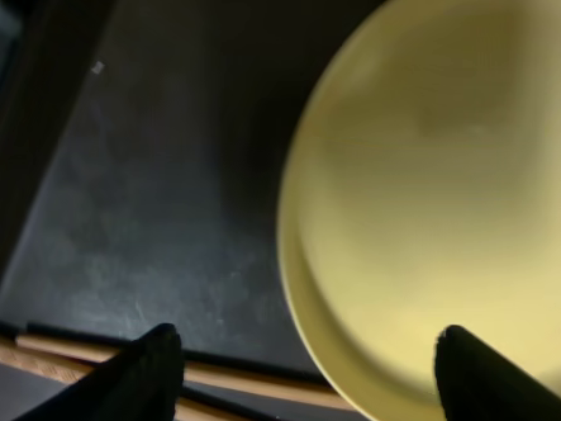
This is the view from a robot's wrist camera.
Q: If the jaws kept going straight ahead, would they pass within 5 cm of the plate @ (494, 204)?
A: no
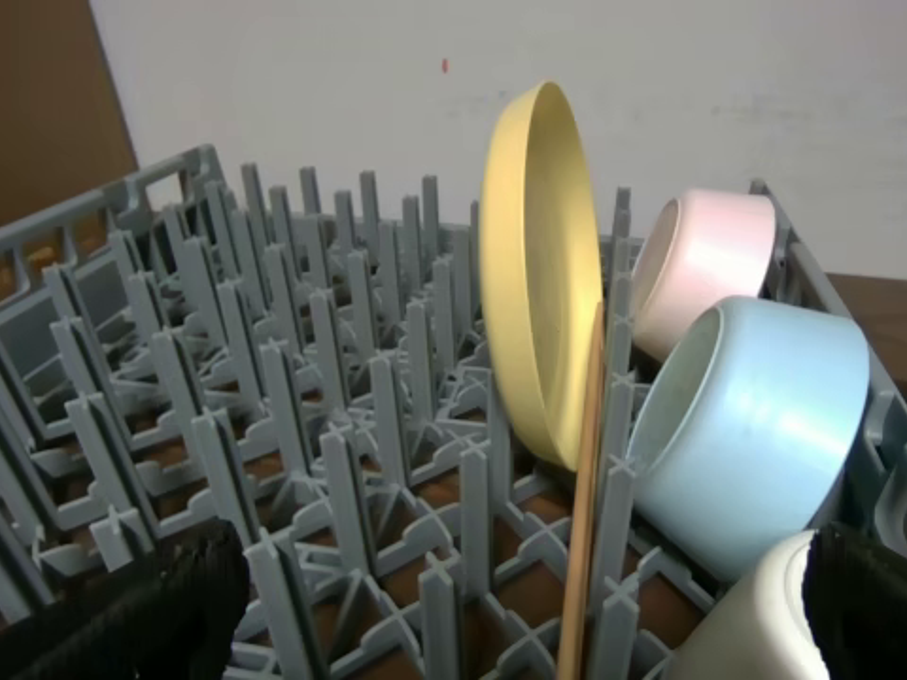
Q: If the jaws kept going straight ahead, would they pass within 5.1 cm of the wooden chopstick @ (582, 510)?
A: no
